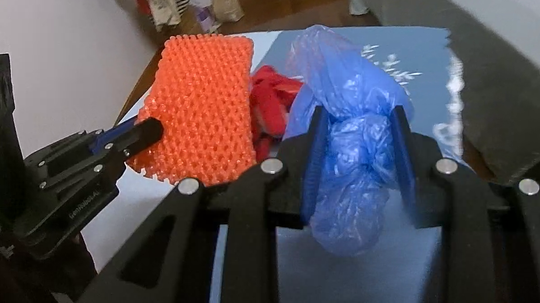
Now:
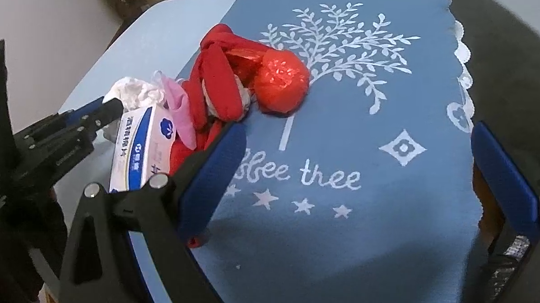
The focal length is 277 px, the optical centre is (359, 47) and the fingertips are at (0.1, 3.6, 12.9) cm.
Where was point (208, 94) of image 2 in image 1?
[262, 117]
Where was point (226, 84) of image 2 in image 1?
[275, 111]
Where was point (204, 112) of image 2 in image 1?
[258, 130]
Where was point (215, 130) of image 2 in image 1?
[265, 145]
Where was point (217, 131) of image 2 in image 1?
[268, 146]
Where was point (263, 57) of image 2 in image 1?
[299, 91]
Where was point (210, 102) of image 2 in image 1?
[263, 123]
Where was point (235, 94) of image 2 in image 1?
[282, 118]
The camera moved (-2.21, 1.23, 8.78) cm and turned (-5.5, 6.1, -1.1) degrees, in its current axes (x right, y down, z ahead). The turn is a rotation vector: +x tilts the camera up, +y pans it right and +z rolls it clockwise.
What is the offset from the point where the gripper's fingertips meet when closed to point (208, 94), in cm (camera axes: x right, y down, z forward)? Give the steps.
Match in image 1: (262, 117)
Lens distortion: too large to triangulate
Estimated depth ≈ 18.9 cm
Right of the camera ≈ -11.7 cm
Down from the camera ≈ 3.6 cm
From the fingertips = (right, down, depth) - fingertips = (-11.7, 3.6, 18.9) - (0.1, 3.6, 12.9) = (-11.8, 0.0, 6.0) cm
Between the fingers? no
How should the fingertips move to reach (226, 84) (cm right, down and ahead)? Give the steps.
Match in image 1: (275, 111)
Lens distortion: too large to triangulate
Estimated depth ≈ 19.3 cm
Right of the camera ≈ -10.2 cm
Down from the camera ≈ 2.8 cm
From the fingertips = (right, down, depth) - fingertips = (-10.2, 2.8, 19.3) - (0.1, 3.6, 12.9) = (-10.3, -0.8, 6.4) cm
Between the fingers? no
